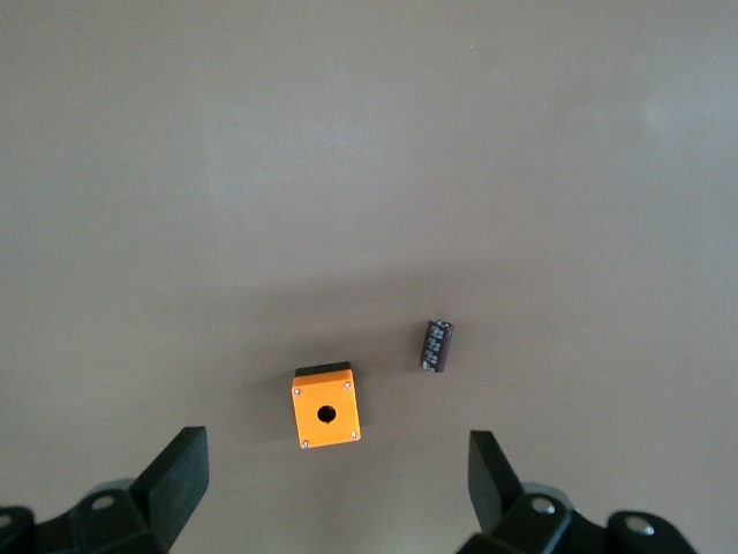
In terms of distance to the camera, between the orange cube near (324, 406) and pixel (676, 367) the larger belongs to pixel (676, 367).
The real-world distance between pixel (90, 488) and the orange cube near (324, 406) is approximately 331 mm.
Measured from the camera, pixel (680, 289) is 605 mm away.
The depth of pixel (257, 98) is 515 mm.
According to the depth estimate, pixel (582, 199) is 572 mm from the camera.
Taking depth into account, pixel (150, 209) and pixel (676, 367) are 728 mm apart.
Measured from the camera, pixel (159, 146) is 513 mm away.
